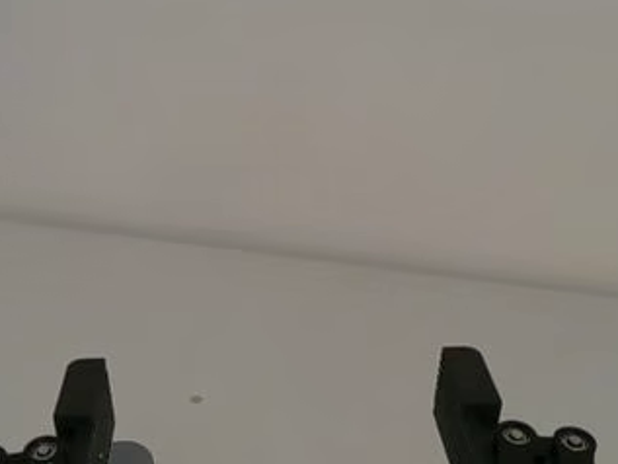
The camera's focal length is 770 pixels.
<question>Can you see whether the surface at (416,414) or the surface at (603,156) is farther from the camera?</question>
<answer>I think the surface at (603,156).</answer>
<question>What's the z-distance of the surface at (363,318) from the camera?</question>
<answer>Around 43.7 cm.</answer>
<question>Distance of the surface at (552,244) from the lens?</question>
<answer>The surface at (552,244) sits about 46.0 cm away.</answer>
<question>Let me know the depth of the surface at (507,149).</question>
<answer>Maybe 43.4 cm.</answer>
